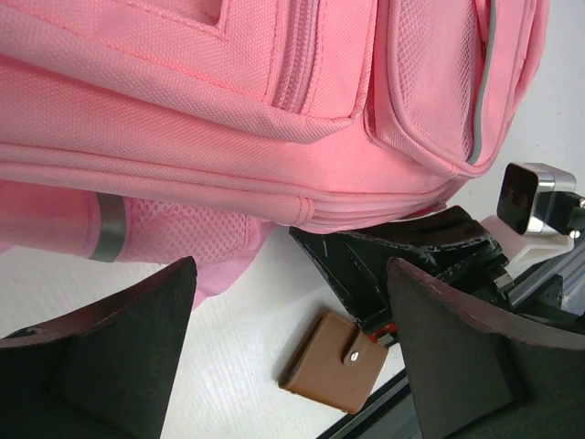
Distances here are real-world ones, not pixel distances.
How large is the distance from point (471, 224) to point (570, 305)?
576 millimetres

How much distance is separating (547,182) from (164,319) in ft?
0.747

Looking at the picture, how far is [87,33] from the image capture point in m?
0.083

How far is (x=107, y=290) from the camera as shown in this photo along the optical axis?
229 millimetres

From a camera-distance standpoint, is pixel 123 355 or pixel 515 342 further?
pixel 123 355

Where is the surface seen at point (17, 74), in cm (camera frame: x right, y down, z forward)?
(-6.6, -3.7, 8.5)

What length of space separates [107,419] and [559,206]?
0.247 meters

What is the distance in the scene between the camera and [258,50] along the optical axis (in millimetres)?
107

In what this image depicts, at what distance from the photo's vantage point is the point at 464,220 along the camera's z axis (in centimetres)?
24.5

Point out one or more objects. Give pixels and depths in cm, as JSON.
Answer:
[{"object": "brown snap wallet", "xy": [334, 361], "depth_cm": 33.3}]

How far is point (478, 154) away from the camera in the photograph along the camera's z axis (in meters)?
0.196

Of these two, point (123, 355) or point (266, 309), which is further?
point (266, 309)

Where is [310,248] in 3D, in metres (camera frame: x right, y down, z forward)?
(0.012, 0.013, 0.242)

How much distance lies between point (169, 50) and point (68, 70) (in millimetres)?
24

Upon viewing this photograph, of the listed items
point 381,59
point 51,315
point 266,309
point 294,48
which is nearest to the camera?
point 294,48

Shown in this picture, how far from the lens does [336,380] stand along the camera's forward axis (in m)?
0.340

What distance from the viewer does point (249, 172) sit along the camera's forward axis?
0.128 meters

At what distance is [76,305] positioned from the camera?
22.2 centimetres
